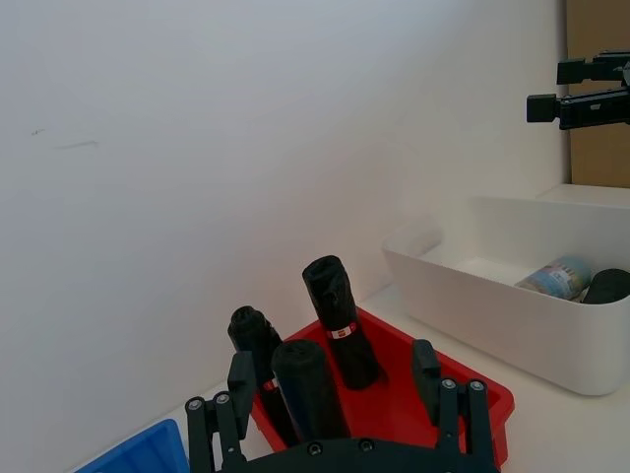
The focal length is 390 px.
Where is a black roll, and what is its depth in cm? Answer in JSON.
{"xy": [325, 276], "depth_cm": 39.4}
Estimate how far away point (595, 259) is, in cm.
47.2
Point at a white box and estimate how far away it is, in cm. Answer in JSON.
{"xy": [465, 286], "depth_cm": 41.0}
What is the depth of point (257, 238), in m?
0.532
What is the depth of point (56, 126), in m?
0.402
